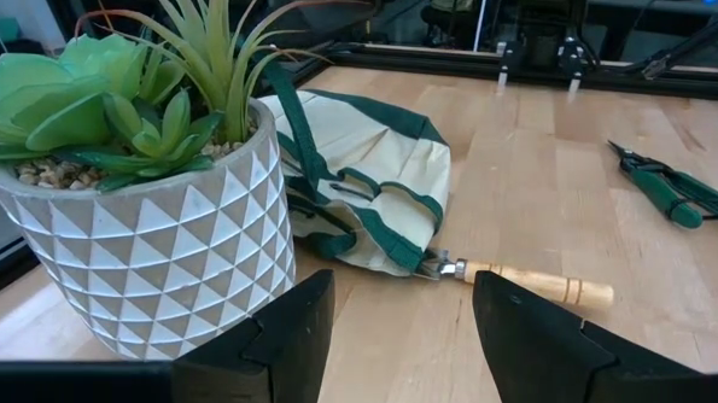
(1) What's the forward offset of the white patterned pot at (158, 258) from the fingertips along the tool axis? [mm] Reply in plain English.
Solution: 58 millimeters forward.
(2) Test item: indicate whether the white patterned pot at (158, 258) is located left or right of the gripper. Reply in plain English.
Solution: Easy: left.
